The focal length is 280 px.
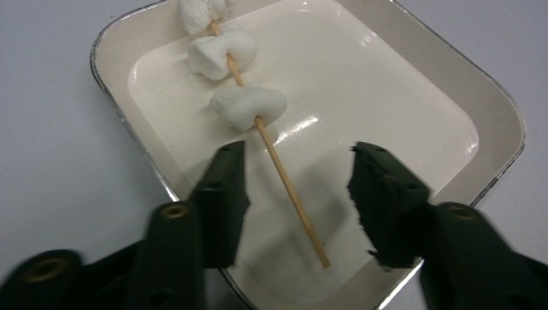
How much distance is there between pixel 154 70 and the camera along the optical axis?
5.33 inches

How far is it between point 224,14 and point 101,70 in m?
0.062

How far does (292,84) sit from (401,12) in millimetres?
73

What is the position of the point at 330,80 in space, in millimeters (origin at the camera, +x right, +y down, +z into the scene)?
(29, -39, 146)

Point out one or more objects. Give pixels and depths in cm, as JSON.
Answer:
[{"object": "wooden skewer", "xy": [291, 191], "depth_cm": 10.5}]

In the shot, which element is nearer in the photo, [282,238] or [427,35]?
[282,238]

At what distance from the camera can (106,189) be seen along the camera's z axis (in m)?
0.109

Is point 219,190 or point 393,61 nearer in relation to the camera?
point 219,190

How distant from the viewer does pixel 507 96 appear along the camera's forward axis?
0.130 metres

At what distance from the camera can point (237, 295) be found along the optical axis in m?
0.081

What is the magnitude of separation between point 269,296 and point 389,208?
0.057 metres

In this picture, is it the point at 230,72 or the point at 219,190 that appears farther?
the point at 230,72

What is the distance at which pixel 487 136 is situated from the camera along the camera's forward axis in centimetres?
13.5

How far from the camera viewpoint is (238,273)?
0.100 meters

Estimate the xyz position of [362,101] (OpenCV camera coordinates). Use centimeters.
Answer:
(4.5, -2.7, 14.2)

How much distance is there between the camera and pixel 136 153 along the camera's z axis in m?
0.118

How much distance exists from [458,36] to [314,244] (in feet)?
0.557

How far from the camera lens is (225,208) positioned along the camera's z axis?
70mm
